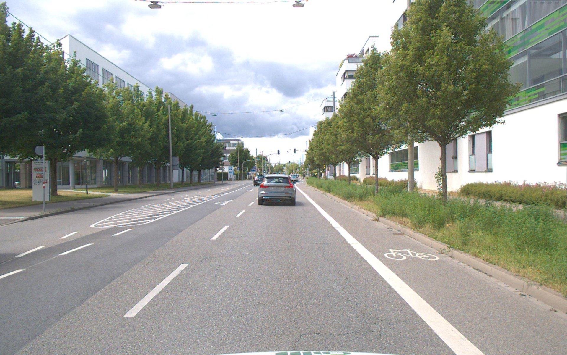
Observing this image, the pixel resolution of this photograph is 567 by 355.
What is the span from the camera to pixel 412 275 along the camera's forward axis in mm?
7256

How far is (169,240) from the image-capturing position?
10.9m

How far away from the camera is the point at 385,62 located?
15.4m

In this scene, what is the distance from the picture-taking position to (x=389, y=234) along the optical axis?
1199 centimetres

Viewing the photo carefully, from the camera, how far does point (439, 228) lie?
38.0 ft

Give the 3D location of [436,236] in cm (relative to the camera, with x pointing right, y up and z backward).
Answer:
(329, -132, -1062)

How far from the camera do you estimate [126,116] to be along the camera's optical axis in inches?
1744

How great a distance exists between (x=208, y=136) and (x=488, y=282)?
73.1m

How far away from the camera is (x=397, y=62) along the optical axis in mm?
14374

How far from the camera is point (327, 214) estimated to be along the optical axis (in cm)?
1777

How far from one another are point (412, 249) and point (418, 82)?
6352 millimetres

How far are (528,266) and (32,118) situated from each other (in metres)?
25.2

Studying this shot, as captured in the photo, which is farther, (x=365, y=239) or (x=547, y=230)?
(x=365, y=239)

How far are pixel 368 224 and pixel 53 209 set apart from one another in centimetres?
1781

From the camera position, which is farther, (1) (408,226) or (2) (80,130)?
(2) (80,130)

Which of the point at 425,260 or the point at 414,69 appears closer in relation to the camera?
the point at 425,260

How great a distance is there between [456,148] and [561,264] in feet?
93.8

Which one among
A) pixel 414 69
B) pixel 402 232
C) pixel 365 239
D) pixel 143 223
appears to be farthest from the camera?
pixel 143 223

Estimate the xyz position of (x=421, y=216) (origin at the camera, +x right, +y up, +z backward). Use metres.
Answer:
(3.52, -1.04, -12.55)

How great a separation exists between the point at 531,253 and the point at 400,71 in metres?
7.73

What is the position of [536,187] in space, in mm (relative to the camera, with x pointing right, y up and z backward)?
(10735, -509, -20586)

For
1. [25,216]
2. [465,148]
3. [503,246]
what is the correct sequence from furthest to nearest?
[465,148]
[25,216]
[503,246]

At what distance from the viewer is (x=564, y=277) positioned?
613 centimetres
